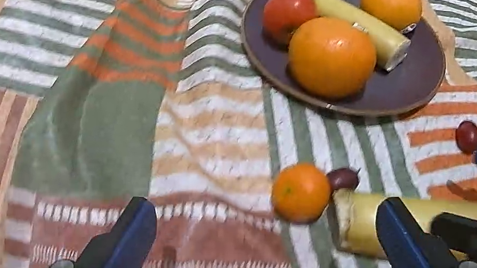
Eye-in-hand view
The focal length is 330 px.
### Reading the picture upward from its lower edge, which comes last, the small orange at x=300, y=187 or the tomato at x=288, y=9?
The tomato

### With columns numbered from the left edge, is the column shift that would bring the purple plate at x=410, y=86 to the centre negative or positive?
Negative

